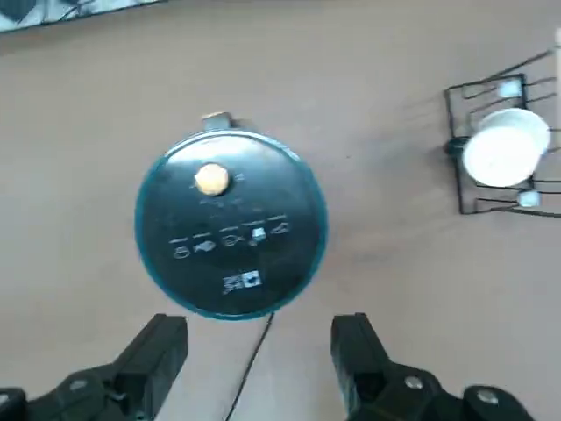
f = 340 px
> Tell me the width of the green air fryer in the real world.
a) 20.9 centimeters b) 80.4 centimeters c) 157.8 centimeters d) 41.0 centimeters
a)
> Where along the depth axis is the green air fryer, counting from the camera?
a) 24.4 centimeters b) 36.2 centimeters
b)
